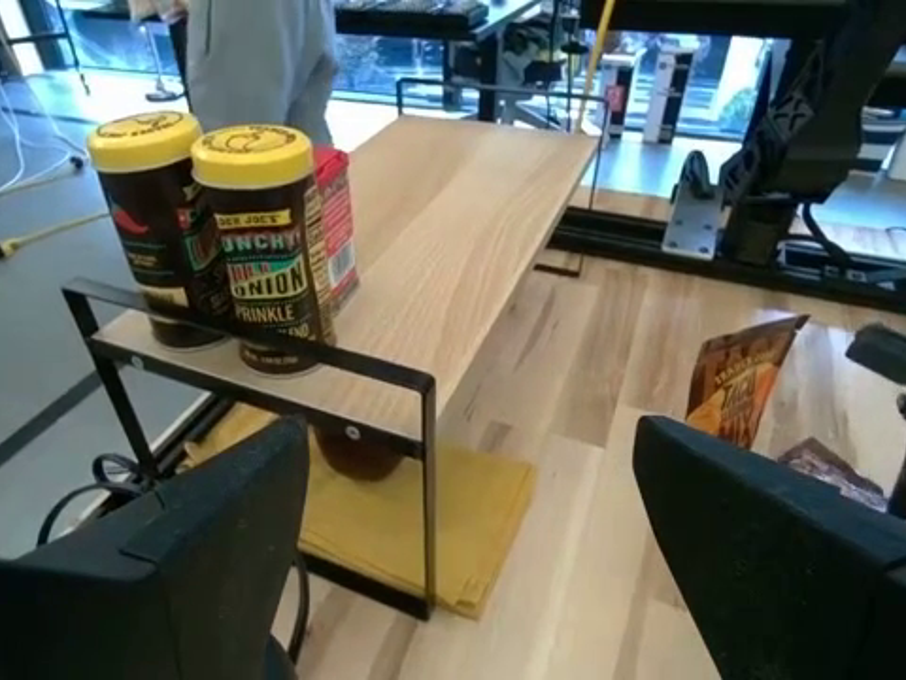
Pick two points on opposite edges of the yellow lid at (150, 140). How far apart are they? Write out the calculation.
Real span: about 4.6 cm
Endpoints: (90, 152), (200, 131)
Apparent span = sqrt((200 - 90)^2 + (152 - 131)^2) = 112 px
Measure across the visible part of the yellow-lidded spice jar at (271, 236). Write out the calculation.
Real span: about 4.3 cm
Endpoints: (222, 244), (321, 229)
Apparent span = sqrt((321 - 222)^2 + (244 - 229)^2) = 100 px
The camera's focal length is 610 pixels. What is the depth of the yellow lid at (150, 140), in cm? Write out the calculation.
Depth = focal length * real span / apparent span = 610 * 4.6 / 112 = 25.1 cm
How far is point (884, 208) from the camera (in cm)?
240.6
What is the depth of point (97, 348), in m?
0.329
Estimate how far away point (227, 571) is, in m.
0.073
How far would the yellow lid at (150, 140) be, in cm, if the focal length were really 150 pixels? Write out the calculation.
Depth = focal length * real span / apparent span = 150 * 4.6 / 112 = 6.2 cm
